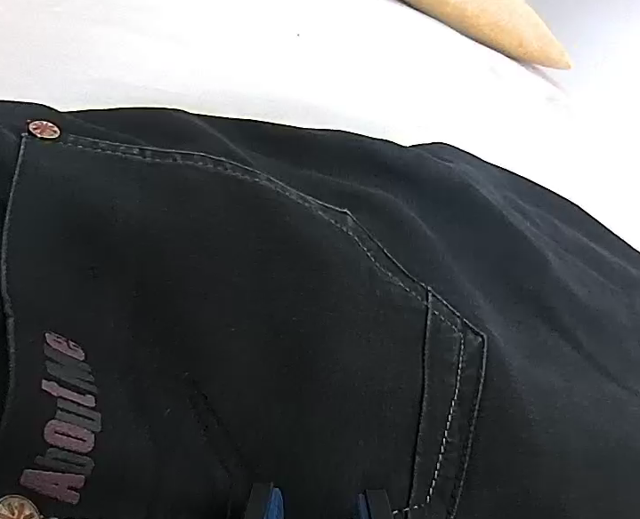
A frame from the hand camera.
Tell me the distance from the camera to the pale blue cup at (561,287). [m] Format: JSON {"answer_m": null}
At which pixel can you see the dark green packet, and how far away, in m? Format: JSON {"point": null, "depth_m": null}
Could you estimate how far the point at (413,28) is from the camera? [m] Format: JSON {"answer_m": 0.871}
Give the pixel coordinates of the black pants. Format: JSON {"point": [242, 343]}
